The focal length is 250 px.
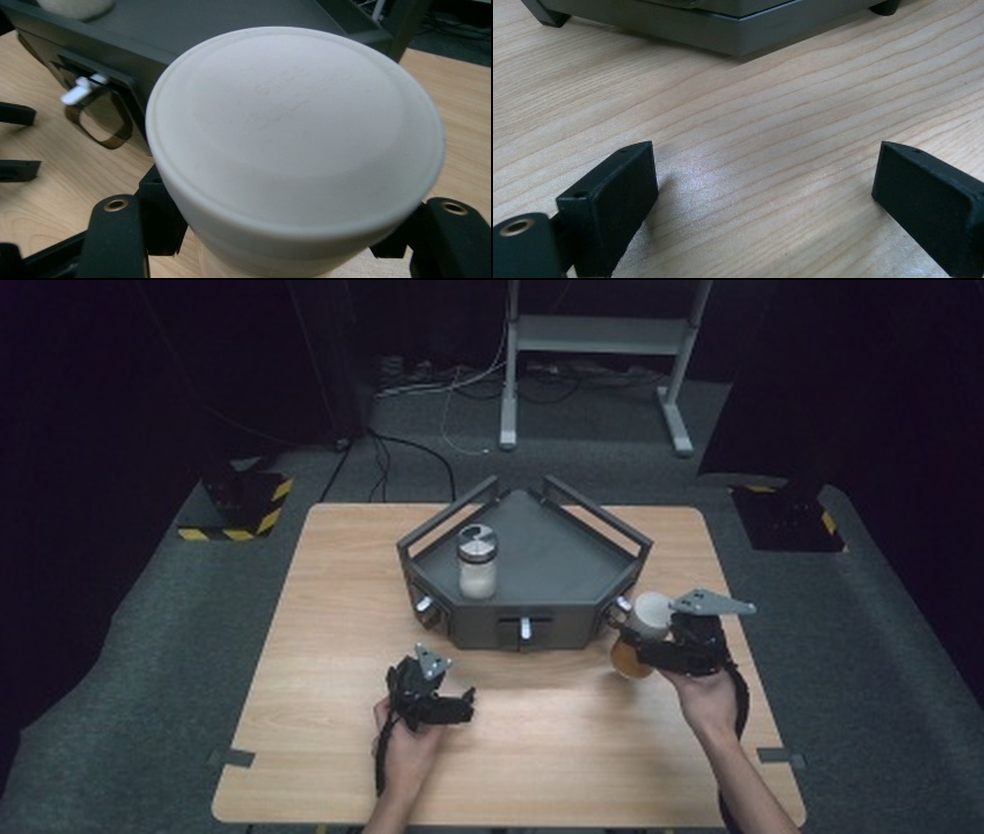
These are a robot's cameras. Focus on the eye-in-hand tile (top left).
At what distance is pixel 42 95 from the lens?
32.5 centimetres

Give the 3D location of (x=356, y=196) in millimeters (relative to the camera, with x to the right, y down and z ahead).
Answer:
(25, 13, 55)

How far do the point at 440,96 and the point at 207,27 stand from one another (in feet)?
0.902

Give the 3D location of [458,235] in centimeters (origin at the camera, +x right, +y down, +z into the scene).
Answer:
(5.4, 2.5, 6.4)

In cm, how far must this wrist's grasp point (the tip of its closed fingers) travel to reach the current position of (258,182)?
5.6

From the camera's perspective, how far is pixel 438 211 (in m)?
0.071

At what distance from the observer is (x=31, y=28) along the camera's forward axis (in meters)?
0.179

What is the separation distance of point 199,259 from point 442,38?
1.904 meters

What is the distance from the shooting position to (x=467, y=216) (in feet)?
0.229

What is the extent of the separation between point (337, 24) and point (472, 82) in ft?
0.811

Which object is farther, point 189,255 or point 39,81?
point 39,81

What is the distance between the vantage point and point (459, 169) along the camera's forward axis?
0.225 metres

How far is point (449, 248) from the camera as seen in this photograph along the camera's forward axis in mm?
61

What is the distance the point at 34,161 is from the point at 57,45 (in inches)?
4.36

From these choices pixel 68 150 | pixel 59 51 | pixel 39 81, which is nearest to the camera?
pixel 59 51

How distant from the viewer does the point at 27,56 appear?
38.8 centimetres

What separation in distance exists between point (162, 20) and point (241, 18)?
0.058 meters

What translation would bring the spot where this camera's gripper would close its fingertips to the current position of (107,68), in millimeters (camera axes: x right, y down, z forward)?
(-94, -50, 44)

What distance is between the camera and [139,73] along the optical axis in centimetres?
14.1

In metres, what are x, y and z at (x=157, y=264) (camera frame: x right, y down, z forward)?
(-0.061, 0.088, 0.174)

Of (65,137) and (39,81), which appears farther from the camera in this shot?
(39,81)

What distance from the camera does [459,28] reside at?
1486 mm

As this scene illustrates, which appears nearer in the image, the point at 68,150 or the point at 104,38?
the point at 104,38

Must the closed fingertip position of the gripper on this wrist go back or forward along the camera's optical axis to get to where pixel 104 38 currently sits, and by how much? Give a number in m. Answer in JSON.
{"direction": "forward", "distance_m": 0.029}

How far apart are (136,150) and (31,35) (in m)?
0.116

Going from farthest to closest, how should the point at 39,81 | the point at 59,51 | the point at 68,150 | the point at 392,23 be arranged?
the point at 39,81 > the point at 68,150 > the point at 59,51 > the point at 392,23

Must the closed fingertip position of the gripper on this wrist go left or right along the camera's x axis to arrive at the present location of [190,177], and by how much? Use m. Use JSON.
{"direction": "left", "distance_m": 0.021}
